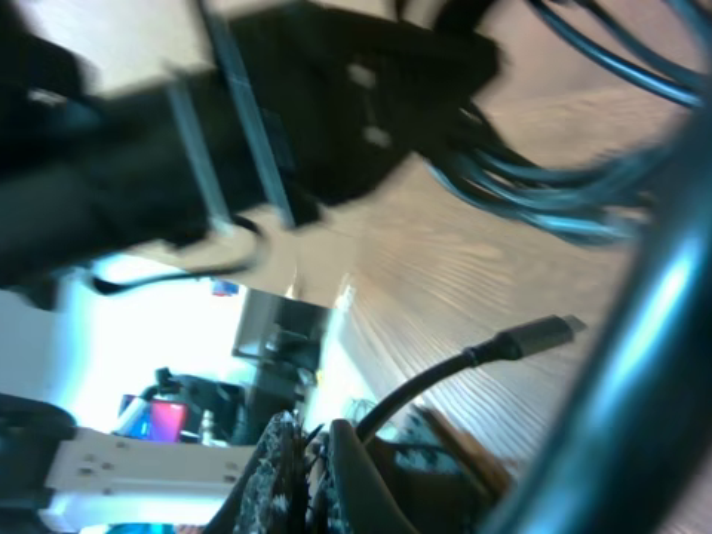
- depth reading for the spot at pixel x=307, y=269: 94 cm
- depth at the spot at pixel x=18, y=230: 14 cm
- depth to the spot at pixel x=178, y=162: 15 cm
- distant one of the spot at pixel x=505, y=291, the spot at pixel x=267, y=183: The spot at pixel x=505, y=291
